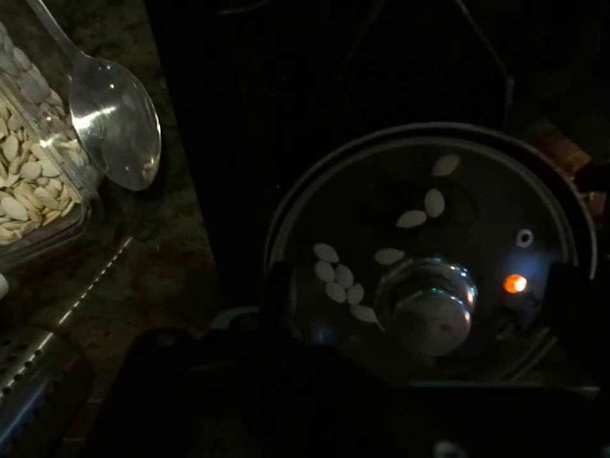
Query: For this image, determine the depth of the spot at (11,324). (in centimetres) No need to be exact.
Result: The spot at (11,324) sits about 49 cm away.
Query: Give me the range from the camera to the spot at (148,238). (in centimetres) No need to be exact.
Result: 42 cm.
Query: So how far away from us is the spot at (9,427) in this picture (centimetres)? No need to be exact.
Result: Maybe 42 cm.
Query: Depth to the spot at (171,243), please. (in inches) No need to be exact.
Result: 16 in from the camera.
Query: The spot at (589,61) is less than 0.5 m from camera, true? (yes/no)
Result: yes
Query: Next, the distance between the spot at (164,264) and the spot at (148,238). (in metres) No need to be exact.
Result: Around 0.03 m.
